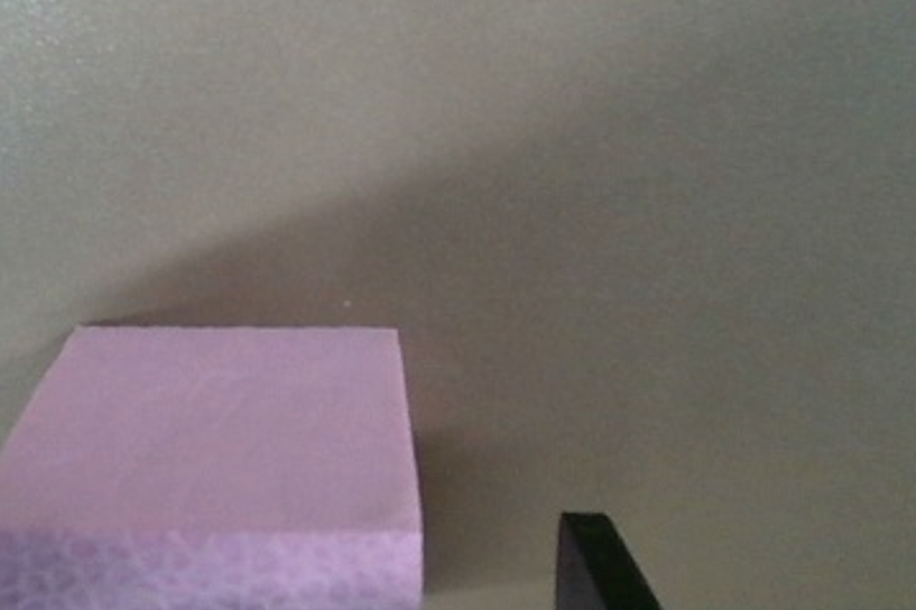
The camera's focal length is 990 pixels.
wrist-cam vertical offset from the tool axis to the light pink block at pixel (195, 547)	up: 2 cm
